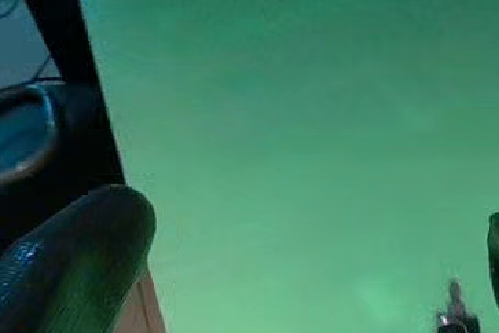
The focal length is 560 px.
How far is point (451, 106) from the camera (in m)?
0.389
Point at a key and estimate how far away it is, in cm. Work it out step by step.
Location: (457, 328)
Edge pixels: (436, 317), (476, 317)
Apparent size = 476 − 436 = 40 px
Actual size ≈ 1.9 cm
Distance from the camera = focal length × actual size ÷ apparent size = 560 × 1.9 ÷ 40 = 26.6 cm
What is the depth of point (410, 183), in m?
0.345
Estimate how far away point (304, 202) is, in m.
0.345
